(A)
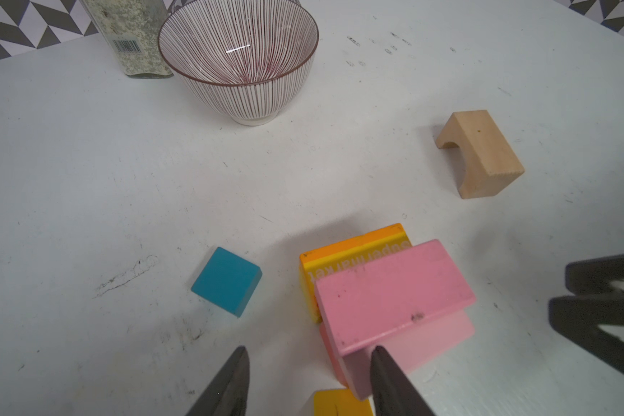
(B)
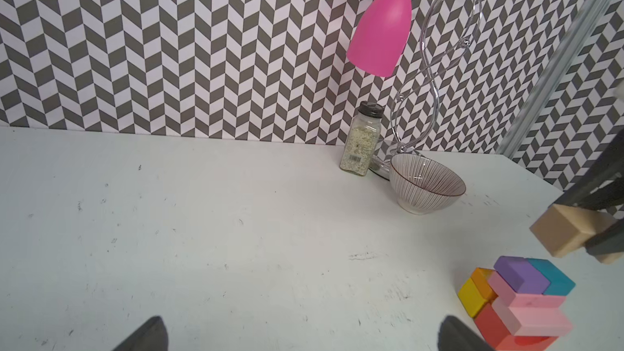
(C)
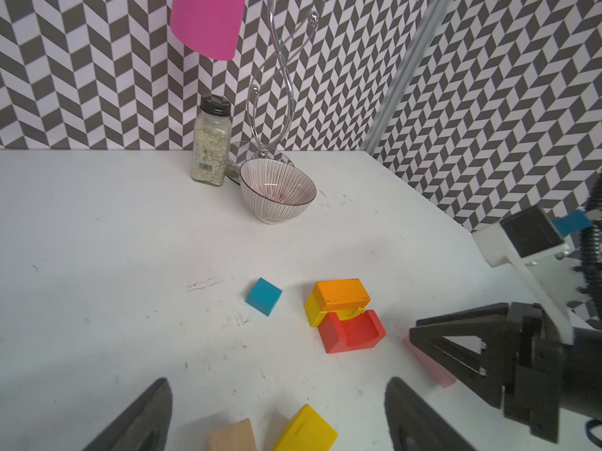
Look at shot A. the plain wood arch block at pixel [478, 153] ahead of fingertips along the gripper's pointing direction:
0.114 m
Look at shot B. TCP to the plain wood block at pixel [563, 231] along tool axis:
0.118 m
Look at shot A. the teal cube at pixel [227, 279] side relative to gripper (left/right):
Left
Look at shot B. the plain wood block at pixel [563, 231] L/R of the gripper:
Right
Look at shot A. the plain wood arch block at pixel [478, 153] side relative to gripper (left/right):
Right
